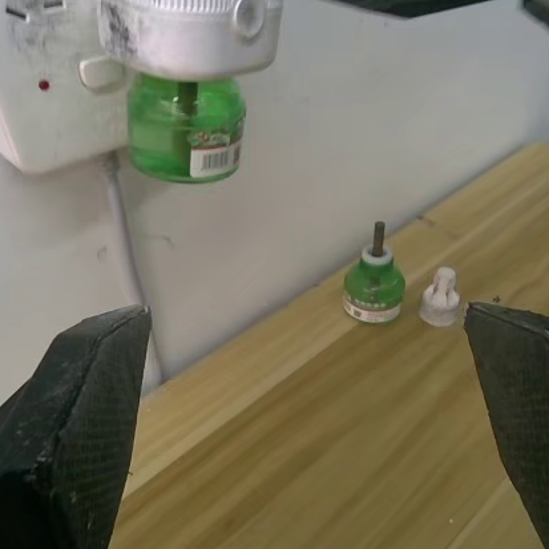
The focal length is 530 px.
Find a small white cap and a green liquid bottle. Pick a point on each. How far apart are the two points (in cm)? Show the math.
Small white cap: at (441, 297), depth ≈ 37.0 cm
Green liquid bottle: at (184, 126), depth ≈ 17.9 cm
Difference across the image ≈ 16.5 cm
Depth difference = 37.0 - 17.9 = 19.1 cm
Distance = sqrt(difference across the image^2 + depth difference^2) = sqrt(16.5^2 + 19.1^2) = 25.2 cm
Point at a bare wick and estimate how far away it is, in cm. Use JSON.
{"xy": [379, 238], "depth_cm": 35.9}
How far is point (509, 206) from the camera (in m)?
0.484
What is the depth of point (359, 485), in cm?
28.3
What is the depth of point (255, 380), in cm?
34.2
